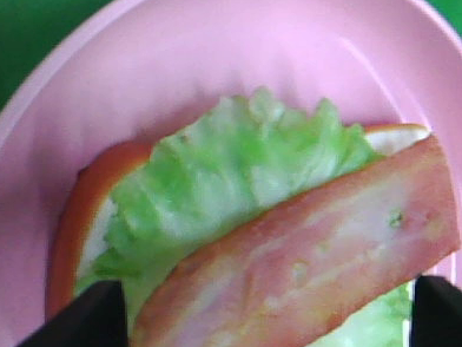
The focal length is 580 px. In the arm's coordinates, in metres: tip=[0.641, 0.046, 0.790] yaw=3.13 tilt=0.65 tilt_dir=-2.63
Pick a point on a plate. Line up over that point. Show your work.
Plate: at (307, 24)
Going straight down, the gripper lands at: (194, 285)
Gap right in the image ≈ 0.049 m
Gap up in the image ≈ 0.075 m
Image right, in the arm's axes = (cos(yaw), sin(yaw)) = (cos(3.13), sin(3.13)) = (-1.000, 0.012)
Image up, in the arm's axes = (-sin(yaw), cos(yaw)) = (-0.012, -1.000)
Move = gap right * image right + gap up * image up = 0.049 * (-1.000, 0.012) + 0.075 * (-0.012, -1.000) = (-0.050, -0.074) m
Goal = tip + move = (0.641, 0.046) + (-0.050, -0.074) = (0.591, -0.028) m
Length of the move = sqrt((-0.050)^2 + (-0.074)^2) = 0.089 m
Already lined up (within 0.02 m)? 0.089 >= 0.02, so no
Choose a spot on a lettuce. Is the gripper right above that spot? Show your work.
Lettuce: at (253, 151)
Going straight down, the gripper lands at: (194, 285)
Gap right in the image ≈ 0.021 m
Gap up in the image ≈ 0.033 m
Image right, in the arm's axes = (cos(yaw), sin(yaw)) = (cos(3.13), sin(3.13)) = (-1.000, 0.012)
Image up, in the arm's axes = (-sin(yaw), cos(yaw)) = (-0.012, -1.000)
Move = gap right * image right + gap up * image up = 0.021 * (-1.000, 0.012) + 0.033 * (-0.012, -1.000) = (-0.021, -0.033) m
Goal = tip + move = (0.641, 0.046) + (-0.021, -0.033) = (0.620, 0.013) m
Length of the move = sqrt((-0.021)^2 + (-0.033)^2) = 0.039 m
Lined up (within 0.02 m)? 0.039 >= 0.02, so no
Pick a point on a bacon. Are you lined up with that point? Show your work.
Bacon: at (281, 281)
Going straight down, the gripper lands at: (194, 285)
Gap right in the image ≈ 0.027 m
Gap up in the image ≈ -0.003 m
Image right, in the arm's axes = (cos(yaw), sin(yaw)) = (cos(3.13), sin(3.13)) = (-1.000, 0.012)
Image up, in the arm's axes = (-sin(yaw), cos(yaw)) = (-0.012, -1.000)
Move = gap right * image right + gap up * image up = 0.027 * (-1.000, 0.012) + (-0.003) * (-0.012, -1.000) = (-0.027, 0.003) m
Goal = tip + move = (0.641, 0.046) + (-0.027, 0.003) = (0.614, 0.049) m
Length of the move = sqrt((-0.027)^2 + 0.003^2) = 0.027 m
Lined up (within 0.02 m)? 0.027 >= 0.02, so no
